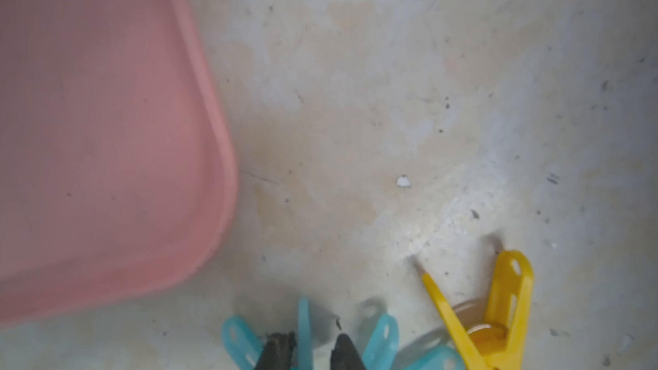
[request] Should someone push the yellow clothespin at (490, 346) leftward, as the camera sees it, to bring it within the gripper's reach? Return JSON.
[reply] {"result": "yes"}
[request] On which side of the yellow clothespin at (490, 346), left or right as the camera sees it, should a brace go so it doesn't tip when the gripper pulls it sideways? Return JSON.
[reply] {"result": "left"}
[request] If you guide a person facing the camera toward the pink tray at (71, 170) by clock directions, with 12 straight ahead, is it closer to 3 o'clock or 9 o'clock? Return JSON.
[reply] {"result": "3 o'clock"}
